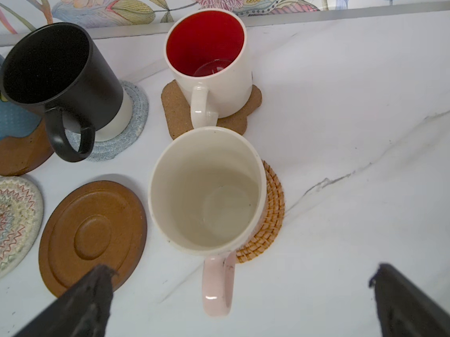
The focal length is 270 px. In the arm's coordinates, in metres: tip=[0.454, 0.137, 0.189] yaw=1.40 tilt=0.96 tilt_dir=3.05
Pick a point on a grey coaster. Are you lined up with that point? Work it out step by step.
Grey coaster: pixel (136, 119)
Where the gripper would land if lowered straight down: (261, 284)
Gap right in the picture ≈ -0.149 m
Gap up in the picture ≈ 0.167 m
Picture right, in the arm's axes = (cos(yaw), sin(yaw)) = (cos(1.40), sin(1.40)) = (0.170, 0.985)
Picture up, in the arm's axes = (-sin(yaw), cos(yaw)) = (-0.985, 0.170)
Move = gap right × picture right + gap up × picture up = -0.149 × (0.170, 0.985) + 0.167 × (-0.985, 0.170) = (-0.190, -0.118) m
Goal = tip + move = (0.454, 0.137) + (-0.190, -0.118) = (0.264, 0.019) m
Length of the move = √((-0.190)² + (-0.118)²) = 0.224 m
Lined up (within 0.02 m)? 0.224 ≥ 0.02, so no
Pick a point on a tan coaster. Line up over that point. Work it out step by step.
Tan coaster: pixel (171, 100)
Where the gripper would land if lowered straight down: (261, 284)
Gap right in the picture ≈ -0.107 m
Gap up in the picture ≈ 0.190 m
Picture right, in the arm's axes = (cos(yaw), sin(yaw)) = (cos(1.40), sin(1.40)) = (0.170, 0.985)
Picture up, in the arm's axes = (-sin(yaw), cos(yaw)) = (-0.985, 0.170)
Move = gap right × picture right + gap up × picture up = -0.107 × (0.170, 0.985) + 0.190 × (-0.985, 0.170) = (-0.205, -0.073) m
Goal = tip + move = (0.454, 0.137) + (-0.205, -0.073) = (0.249, 0.064) m
Length of the move = √((-0.205)² + (-0.073)²) = 0.218 m
Lined up before the move (within 0.02 m)? 0.218 ≥ 0.02, so no
